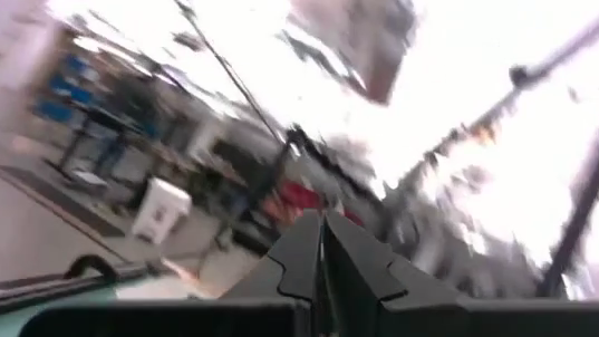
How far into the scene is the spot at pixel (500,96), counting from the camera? Approximately 3.400 m
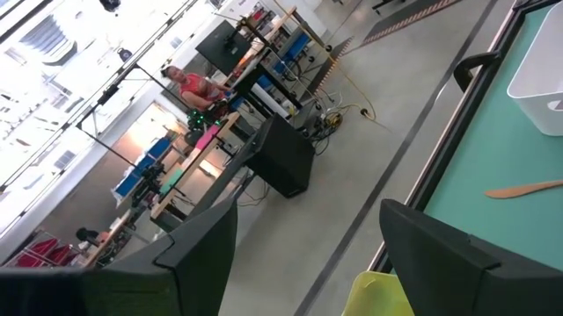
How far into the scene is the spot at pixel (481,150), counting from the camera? Approximately 0.422 m
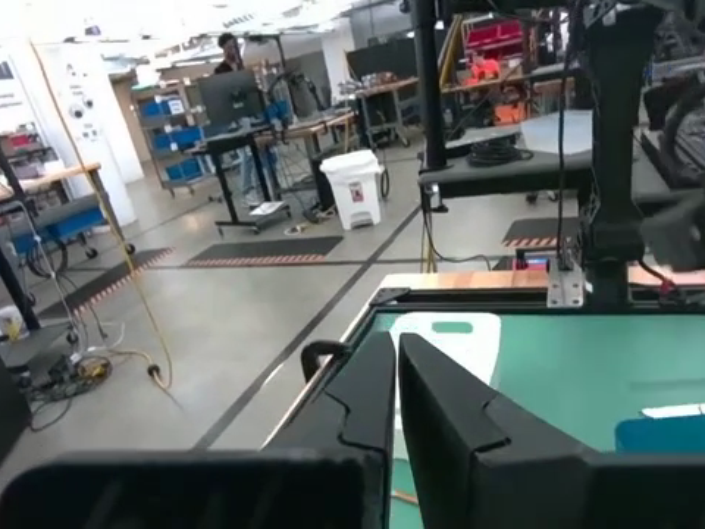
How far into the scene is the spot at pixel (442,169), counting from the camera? Approximately 1.167 m
